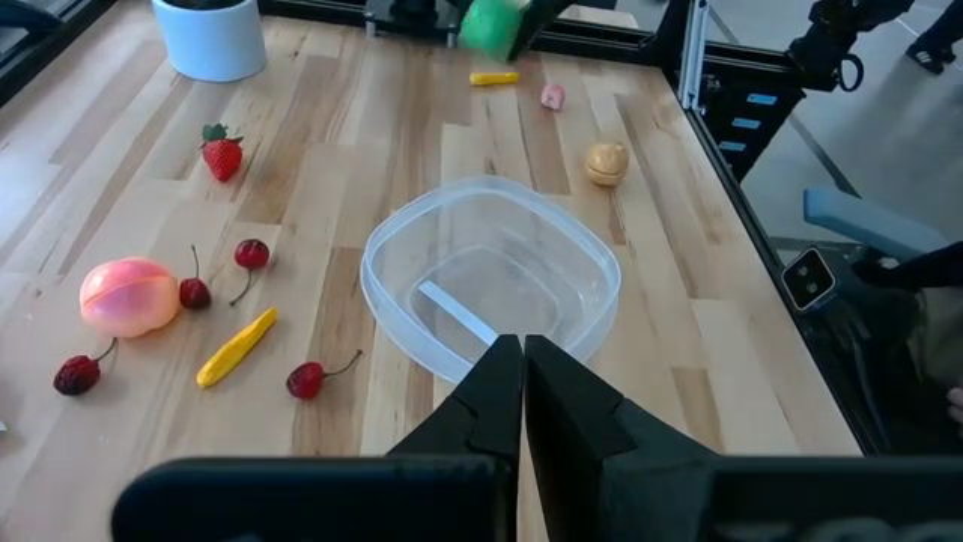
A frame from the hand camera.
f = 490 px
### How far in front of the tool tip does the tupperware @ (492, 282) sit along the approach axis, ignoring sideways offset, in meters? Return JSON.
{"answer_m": 0.29}

